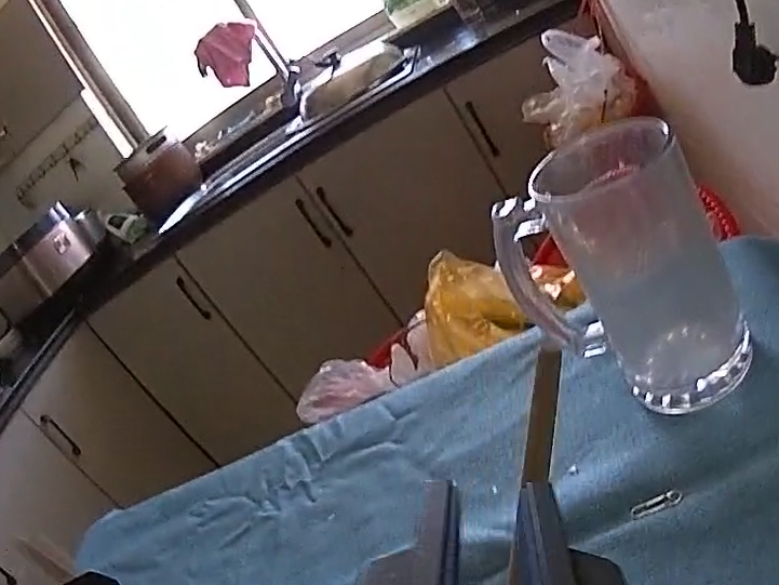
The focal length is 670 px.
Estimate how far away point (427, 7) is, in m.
1.682
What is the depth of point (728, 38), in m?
0.562
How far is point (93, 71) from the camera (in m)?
1.742
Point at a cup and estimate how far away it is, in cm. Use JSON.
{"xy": [614, 198], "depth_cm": 30.4}
